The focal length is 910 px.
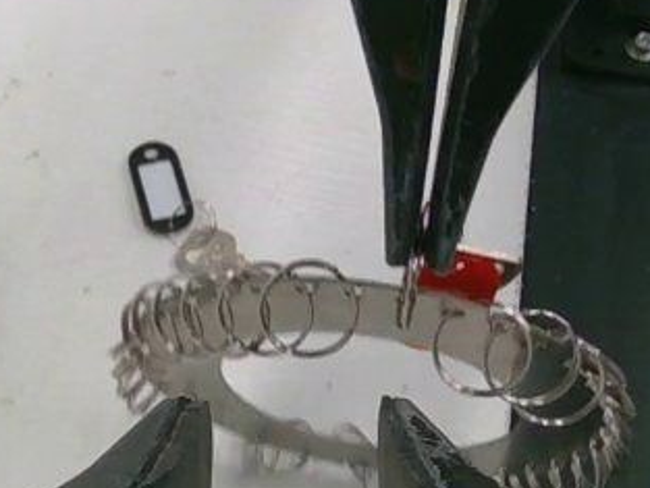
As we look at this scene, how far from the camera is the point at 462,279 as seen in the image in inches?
7.57

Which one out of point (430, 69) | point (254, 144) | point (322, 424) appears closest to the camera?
point (430, 69)

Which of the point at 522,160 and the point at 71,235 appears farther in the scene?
the point at 522,160

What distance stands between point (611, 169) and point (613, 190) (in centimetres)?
1.1

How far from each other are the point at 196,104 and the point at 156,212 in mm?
60

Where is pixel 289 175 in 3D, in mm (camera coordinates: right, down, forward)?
(-15, -29, 390)

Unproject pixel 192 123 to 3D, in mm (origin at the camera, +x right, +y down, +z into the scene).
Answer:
(-58, -52, 400)

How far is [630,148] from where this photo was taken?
41.2 centimetres

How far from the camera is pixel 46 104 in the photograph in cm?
39.9

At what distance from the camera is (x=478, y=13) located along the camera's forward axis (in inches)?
5.56

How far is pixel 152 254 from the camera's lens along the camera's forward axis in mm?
365

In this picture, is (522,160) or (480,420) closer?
(480,420)

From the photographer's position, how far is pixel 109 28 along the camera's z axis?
424 mm

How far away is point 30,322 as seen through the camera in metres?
0.34

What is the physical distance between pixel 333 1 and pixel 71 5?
124 mm

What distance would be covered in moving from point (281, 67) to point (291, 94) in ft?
0.05

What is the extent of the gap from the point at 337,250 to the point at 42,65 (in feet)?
0.53

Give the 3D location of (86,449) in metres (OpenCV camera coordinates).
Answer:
(-0.086, 0.075, 0.320)

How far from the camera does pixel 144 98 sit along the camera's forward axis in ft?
1.33

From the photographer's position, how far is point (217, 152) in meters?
0.39

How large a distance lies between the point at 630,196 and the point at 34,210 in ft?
0.84

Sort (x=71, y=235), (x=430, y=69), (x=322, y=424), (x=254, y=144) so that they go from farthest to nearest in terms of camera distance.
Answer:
1. (x=254, y=144)
2. (x=71, y=235)
3. (x=322, y=424)
4. (x=430, y=69)
